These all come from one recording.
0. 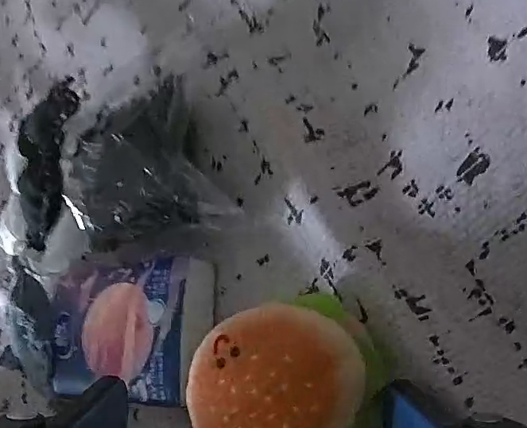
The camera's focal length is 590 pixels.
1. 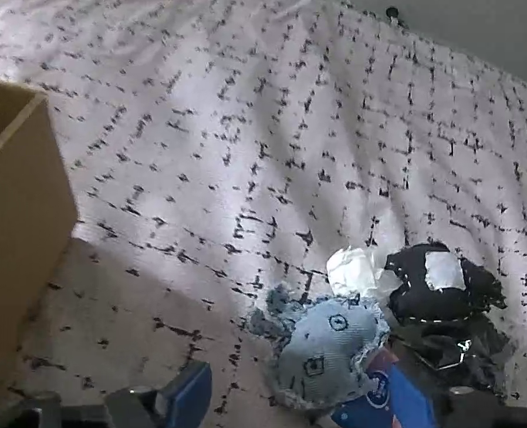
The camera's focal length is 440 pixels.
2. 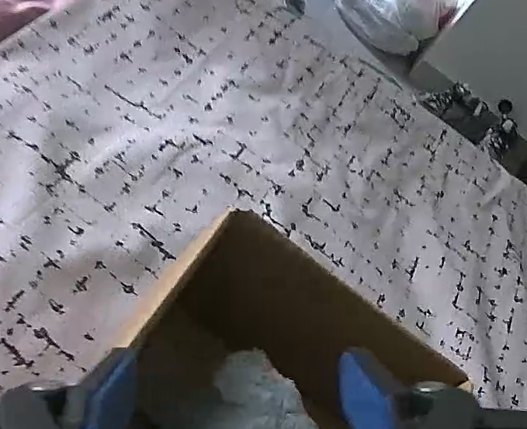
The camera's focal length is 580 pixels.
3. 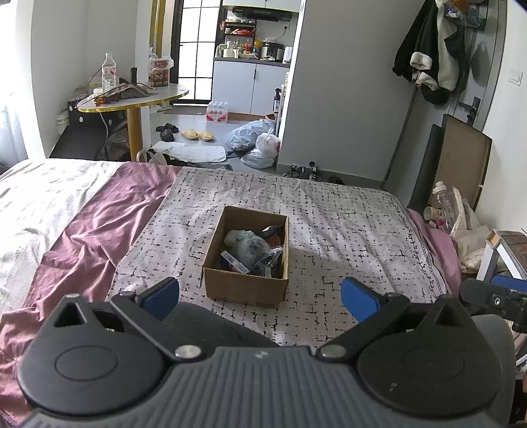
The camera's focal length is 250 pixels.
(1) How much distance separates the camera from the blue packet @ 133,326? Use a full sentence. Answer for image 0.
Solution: The camera is separated from the blue packet @ 133,326 by 18.9cm.
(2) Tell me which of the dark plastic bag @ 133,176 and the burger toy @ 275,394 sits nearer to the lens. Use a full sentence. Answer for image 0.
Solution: Depth-wise, of the dark plastic bag @ 133,176 and the burger toy @ 275,394, the nearer is the burger toy.
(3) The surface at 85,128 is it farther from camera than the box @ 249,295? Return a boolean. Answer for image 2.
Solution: true
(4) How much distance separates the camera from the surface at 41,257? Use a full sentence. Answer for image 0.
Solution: The camera is separated from the surface at 41,257 by 22.7cm.
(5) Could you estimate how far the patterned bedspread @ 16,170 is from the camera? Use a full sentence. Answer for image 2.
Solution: The range from the camera to the patterned bedspread @ 16,170 is 32.6cm.
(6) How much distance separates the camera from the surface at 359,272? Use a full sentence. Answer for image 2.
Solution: From where the picture was taken, the surface at 359,272 is about 40.4cm away.
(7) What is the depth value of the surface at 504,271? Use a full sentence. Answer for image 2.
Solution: Seen from the camera, the surface at 504,271 lies at a depth of 48.3cm.
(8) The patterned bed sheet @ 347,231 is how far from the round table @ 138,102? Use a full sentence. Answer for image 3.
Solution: The patterned bed sheet @ 347,231 lies at a distance from the round table @ 138,102 of about 85.1cm.
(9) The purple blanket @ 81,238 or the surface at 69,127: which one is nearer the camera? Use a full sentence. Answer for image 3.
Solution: Of the two, the purple blanket @ 81,238 and the surface at 69,127, the one nearest the camera is the purple blanket @ 81,238.
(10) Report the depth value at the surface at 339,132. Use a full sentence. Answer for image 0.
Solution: The estimated depth of the surface at 339,132 from the camera is 17.4cm.
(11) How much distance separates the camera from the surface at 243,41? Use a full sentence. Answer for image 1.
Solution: From the lens, the surface at 243,41 is about 35.9cm away.
